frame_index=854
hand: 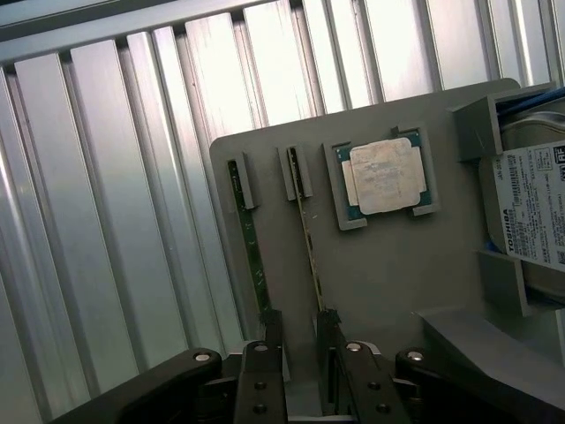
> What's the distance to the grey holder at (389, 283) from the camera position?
23.2 centimetres
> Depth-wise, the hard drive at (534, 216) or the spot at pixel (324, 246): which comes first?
the hard drive at (534, 216)
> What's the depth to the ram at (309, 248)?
22.0 centimetres
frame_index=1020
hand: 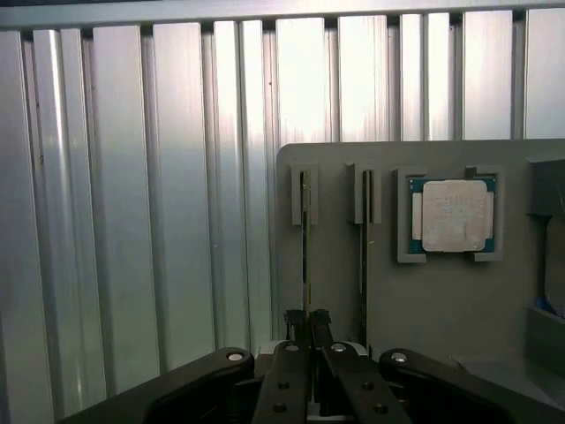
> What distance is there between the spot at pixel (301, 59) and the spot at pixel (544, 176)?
16.6 centimetres
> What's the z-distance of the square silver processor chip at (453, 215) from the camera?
20.8 centimetres
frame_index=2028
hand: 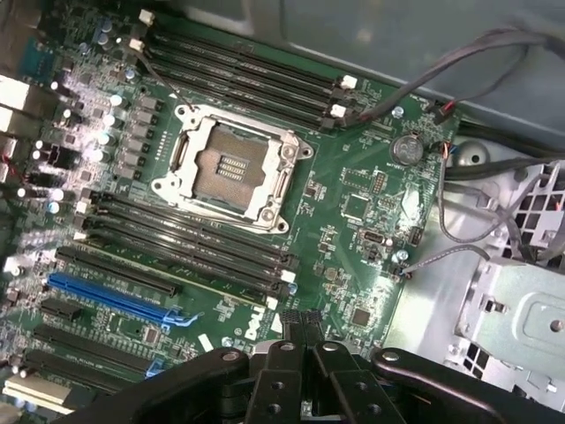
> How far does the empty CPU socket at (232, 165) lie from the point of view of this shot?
24.8 centimetres
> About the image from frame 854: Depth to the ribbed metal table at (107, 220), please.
24.0 centimetres
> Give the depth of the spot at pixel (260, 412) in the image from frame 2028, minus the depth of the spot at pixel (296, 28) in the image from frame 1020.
-15.0 centimetres
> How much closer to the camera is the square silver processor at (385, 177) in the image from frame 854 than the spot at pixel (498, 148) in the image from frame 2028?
4.7 centimetres
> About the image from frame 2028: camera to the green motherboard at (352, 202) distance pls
24.8 centimetres
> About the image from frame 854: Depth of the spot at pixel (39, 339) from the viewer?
24.7 centimetres
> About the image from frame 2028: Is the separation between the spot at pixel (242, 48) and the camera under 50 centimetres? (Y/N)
Y
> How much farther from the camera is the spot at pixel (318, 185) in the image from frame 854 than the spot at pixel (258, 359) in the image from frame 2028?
12.0 centimetres
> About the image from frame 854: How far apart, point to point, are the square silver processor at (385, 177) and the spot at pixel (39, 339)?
26.6 centimetres
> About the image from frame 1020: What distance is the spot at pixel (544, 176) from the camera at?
20.7 centimetres
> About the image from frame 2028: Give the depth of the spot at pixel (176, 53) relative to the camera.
24.5 centimetres
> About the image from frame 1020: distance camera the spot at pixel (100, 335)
24.0 centimetres
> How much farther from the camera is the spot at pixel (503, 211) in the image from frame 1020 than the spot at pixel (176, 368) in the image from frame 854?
11.0 centimetres
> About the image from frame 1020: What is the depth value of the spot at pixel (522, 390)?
19.5 centimetres
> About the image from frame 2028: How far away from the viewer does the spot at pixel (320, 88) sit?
24.4 centimetres
